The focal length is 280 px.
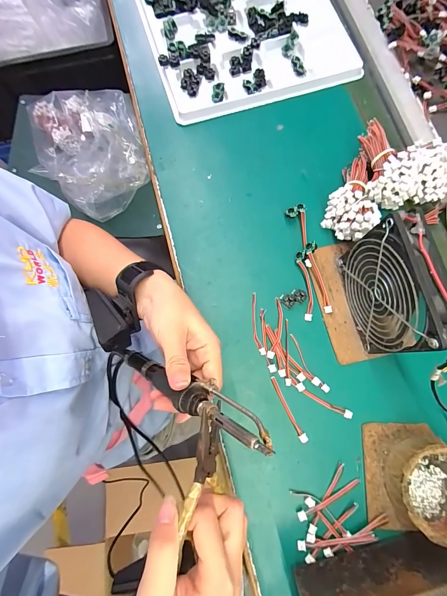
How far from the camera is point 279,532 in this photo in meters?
0.295

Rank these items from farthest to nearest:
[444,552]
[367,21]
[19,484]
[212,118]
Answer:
[367,21] > [212,118] > [444,552] > [19,484]

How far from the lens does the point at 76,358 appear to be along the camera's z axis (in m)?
0.258

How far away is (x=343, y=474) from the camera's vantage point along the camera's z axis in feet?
0.995

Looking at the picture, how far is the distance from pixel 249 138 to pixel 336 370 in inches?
12.91

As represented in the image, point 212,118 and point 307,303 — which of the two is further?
point 212,118

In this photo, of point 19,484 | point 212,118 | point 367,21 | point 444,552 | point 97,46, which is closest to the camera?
point 19,484

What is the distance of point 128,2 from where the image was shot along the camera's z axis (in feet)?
1.481

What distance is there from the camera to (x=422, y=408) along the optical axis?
317mm

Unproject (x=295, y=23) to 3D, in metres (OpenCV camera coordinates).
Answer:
(0.110, -0.418, 0.428)

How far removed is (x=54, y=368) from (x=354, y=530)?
13.30 inches

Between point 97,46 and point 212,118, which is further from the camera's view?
point 97,46

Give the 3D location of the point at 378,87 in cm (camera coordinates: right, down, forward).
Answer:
(22.9, -31.0, 41.4)

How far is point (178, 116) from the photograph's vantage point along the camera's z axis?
1.308 feet

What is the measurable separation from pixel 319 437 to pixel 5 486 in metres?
0.287

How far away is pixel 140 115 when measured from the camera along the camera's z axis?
0.407m

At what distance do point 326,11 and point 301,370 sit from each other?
54.6 cm

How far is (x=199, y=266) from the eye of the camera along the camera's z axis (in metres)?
0.360

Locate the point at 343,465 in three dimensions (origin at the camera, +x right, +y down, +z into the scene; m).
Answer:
(0.131, 0.182, 0.305)

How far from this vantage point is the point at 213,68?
1.349ft

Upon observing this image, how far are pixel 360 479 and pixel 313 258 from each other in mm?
250

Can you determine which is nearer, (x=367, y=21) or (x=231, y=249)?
(x=231, y=249)

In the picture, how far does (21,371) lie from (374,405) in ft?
1.159
